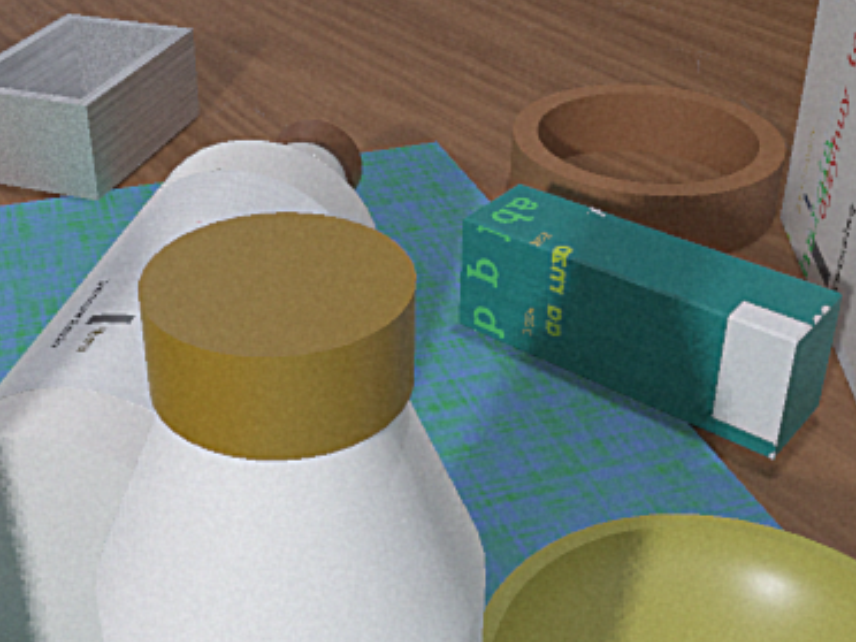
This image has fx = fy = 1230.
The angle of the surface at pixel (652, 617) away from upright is 46°.
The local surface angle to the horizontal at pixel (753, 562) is 62°.
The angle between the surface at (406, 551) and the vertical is 23°.
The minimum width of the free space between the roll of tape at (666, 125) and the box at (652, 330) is 3.7 cm.
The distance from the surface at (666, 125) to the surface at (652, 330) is 16.6 cm.
